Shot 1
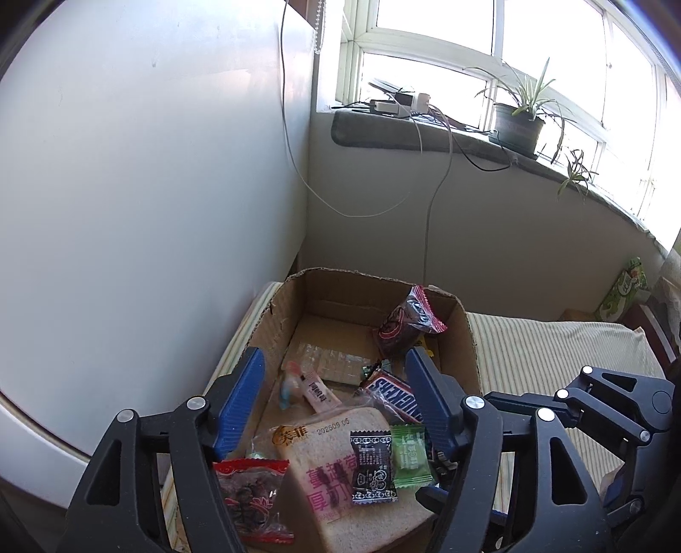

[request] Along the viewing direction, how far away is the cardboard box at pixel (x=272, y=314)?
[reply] ~215 mm.
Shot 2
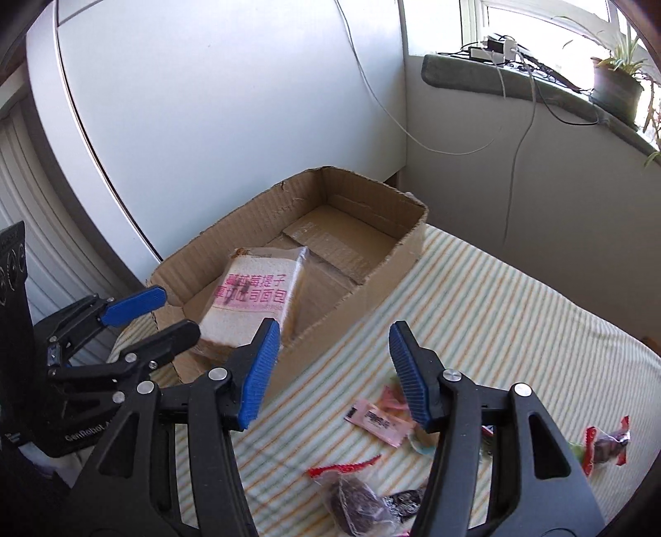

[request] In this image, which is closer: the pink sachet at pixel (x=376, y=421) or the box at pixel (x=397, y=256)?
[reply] The pink sachet.
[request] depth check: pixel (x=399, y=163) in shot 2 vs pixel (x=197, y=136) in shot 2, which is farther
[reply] Pixel (x=399, y=163) in shot 2.
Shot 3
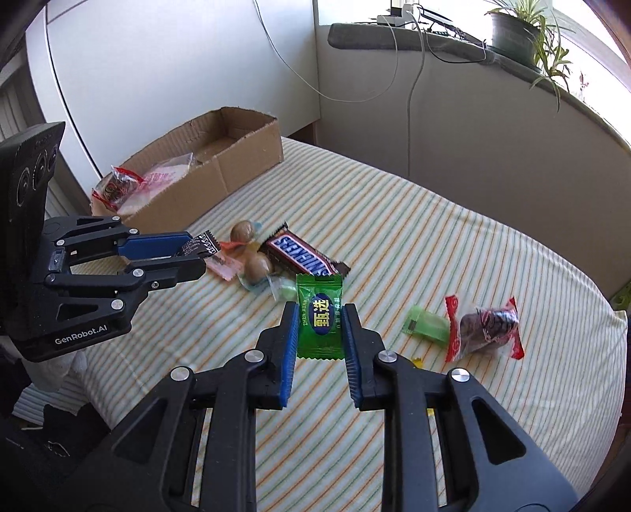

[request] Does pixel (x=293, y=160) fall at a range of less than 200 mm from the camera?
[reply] No.
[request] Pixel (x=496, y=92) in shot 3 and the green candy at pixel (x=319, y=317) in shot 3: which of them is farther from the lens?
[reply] Pixel (x=496, y=92) in shot 3.
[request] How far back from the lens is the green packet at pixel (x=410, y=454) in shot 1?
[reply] ~137 mm.
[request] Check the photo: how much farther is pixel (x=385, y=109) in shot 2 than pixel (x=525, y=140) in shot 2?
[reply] ~115 mm.
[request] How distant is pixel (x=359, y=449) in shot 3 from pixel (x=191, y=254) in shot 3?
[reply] ~179 mm.
